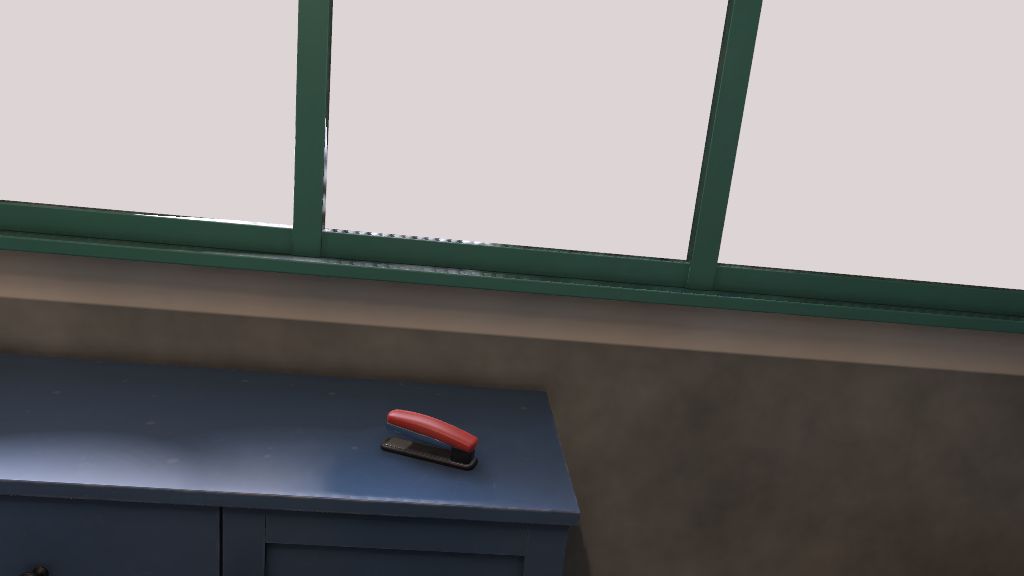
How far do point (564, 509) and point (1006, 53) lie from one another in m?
1.122

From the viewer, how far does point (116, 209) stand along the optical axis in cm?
117.2

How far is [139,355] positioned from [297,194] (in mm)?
441

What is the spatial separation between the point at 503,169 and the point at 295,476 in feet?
2.010

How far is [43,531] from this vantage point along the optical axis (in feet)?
2.848

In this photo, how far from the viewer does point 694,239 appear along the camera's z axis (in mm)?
1219

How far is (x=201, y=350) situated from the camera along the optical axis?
49.31 inches

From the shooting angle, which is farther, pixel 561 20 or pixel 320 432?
pixel 561 20

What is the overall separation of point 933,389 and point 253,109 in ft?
4.617

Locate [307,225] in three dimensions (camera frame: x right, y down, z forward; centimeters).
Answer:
(-35.6, -10.9, 117.0)

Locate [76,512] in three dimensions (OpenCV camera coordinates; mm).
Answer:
(-560, 289, 864)

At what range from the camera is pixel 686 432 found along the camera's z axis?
1351 mm

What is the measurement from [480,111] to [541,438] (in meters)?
0.567

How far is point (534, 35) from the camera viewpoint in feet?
3.756

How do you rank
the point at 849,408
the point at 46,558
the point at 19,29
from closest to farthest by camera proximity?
the point at 46,558, the point at 19,29, the point at 849,408

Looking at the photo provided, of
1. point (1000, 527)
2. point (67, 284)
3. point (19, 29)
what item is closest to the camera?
point (19, 29)

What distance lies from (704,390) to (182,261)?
99.2 cm

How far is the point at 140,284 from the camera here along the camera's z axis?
1217 millimetres

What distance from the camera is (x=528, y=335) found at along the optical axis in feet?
4.210

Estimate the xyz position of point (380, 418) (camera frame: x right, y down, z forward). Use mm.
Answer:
(-217, 216, 1111)

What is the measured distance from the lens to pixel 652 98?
1.181 meters

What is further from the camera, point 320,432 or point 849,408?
point 849,408

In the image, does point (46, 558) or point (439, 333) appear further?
point (439, 333)
